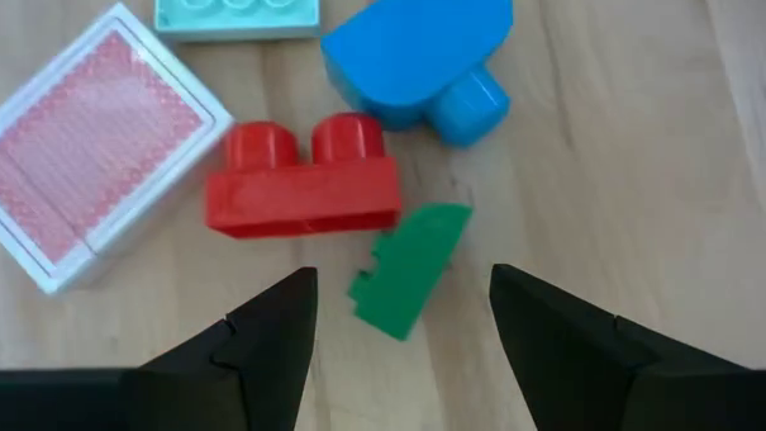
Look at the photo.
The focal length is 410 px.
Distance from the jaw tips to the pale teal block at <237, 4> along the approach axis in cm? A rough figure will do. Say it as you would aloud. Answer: Eight centimetres
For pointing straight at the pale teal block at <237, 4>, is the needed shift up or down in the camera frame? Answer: Up
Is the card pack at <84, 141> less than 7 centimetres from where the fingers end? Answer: No
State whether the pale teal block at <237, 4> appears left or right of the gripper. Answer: Left
